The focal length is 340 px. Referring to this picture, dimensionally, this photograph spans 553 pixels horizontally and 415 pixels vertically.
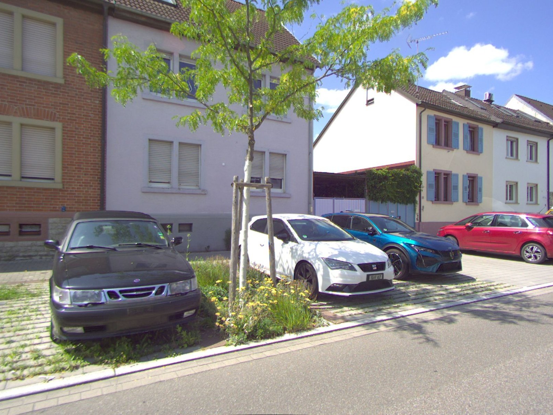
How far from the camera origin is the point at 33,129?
31.2ft

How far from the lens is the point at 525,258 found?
1124 cm

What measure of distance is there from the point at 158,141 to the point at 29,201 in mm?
4007

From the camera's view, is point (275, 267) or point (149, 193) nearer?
point (275, 267)

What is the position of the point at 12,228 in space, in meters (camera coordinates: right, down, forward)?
(-7.13, 0.54, 9.09)

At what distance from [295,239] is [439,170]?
51.4 feet

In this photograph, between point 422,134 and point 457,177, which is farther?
point 457,177

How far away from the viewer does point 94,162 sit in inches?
399

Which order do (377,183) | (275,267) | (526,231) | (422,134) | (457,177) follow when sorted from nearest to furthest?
(275,267), (526,231), (377,183), (422,134), (457,177)

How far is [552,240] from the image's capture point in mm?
10840

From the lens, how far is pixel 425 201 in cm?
1850

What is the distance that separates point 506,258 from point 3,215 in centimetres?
1529

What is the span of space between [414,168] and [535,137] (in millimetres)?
13803

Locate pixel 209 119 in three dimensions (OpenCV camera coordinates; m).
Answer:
(-1.19, -1.50, 6.07)

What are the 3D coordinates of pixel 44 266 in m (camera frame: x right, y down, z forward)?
(-5.47, 1.33, 7.95)

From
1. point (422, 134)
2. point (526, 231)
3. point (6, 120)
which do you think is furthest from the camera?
point (422, 134)

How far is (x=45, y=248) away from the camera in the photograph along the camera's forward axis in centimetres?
946

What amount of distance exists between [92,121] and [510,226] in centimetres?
1388

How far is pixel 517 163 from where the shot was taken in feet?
77.0

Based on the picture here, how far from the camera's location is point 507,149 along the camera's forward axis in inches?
915

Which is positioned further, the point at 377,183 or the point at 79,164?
the point at 377,183

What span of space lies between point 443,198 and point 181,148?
14.9m

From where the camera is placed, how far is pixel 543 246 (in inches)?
429
